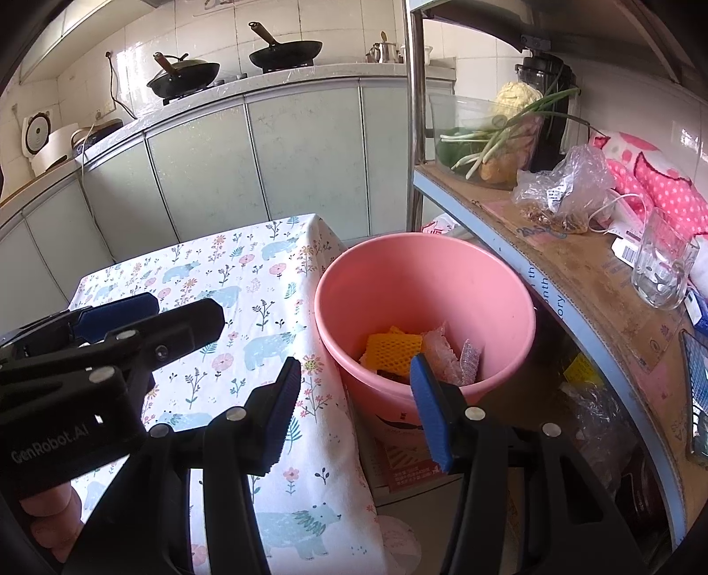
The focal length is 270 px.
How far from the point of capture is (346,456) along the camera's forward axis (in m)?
0.158

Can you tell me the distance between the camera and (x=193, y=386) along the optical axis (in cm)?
20.9

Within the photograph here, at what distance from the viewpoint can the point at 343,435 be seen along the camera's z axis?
0.571 ft

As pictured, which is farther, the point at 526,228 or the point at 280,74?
the point at 280,74

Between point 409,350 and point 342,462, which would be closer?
point 342,462

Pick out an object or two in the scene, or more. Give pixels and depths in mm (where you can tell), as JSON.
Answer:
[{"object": "yellow foam net", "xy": [394, 350]}, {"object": "pink bucket", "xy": [425, 274], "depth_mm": 362}, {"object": "metal shelf", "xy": [575, 274], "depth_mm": 219}]

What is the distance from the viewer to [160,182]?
0.759 meters

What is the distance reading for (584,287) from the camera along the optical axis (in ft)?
0.675

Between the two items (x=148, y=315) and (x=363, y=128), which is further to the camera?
(x=363, y=128)

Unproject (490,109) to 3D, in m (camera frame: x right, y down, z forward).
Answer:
(0.204, -0.276, 0.306)

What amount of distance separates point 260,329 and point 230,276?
0.369 ft

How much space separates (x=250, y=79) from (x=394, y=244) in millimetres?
790

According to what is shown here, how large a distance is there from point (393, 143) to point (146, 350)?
1044 millimetres

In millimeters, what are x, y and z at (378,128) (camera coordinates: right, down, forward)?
(84, -592, 862)

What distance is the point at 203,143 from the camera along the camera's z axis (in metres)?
0.731

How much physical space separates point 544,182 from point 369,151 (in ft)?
2.580

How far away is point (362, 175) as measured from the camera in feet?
3.198

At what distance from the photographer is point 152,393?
19.9 centimetres
